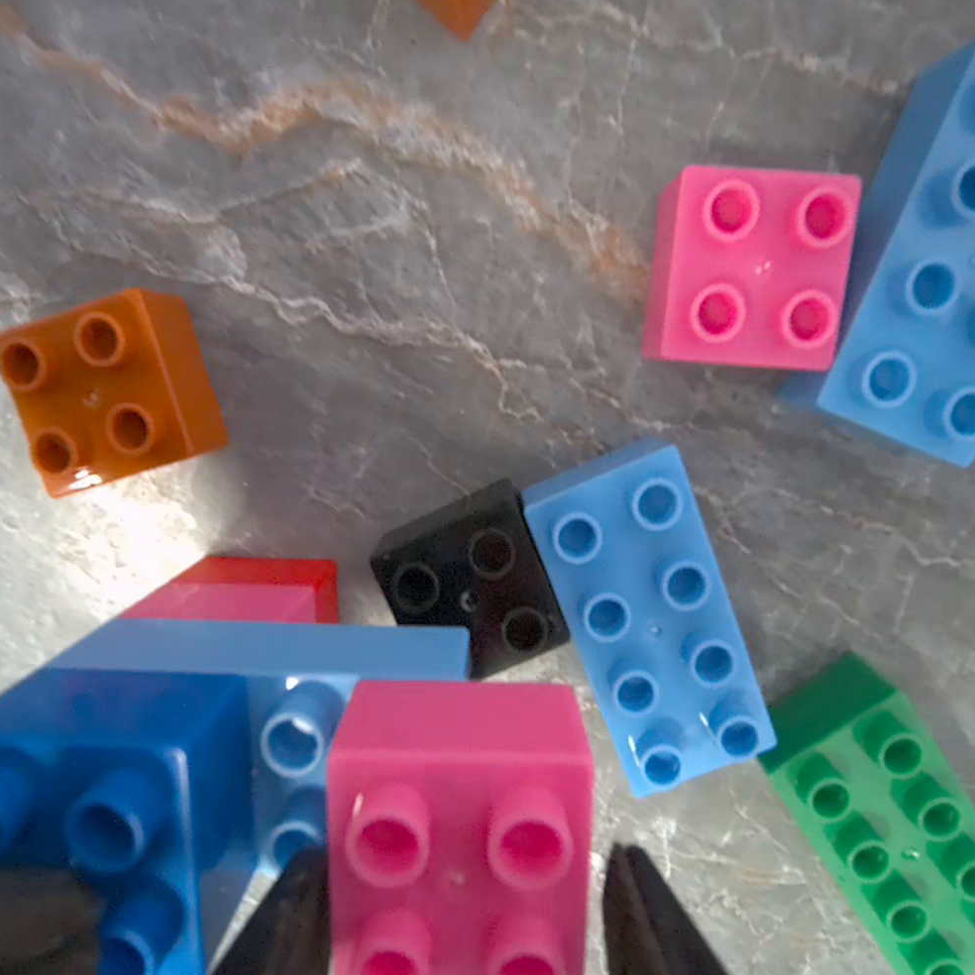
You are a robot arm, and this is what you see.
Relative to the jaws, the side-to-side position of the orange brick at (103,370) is 70 millimetres to the left.
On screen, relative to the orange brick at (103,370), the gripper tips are lower.
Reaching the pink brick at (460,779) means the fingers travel 1 millimetre to the left, 28 millimetres up and 7 millimetres back.
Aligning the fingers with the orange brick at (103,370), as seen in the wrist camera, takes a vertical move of 54 millimetres up.
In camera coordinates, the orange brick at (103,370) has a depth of 128 millimetres.
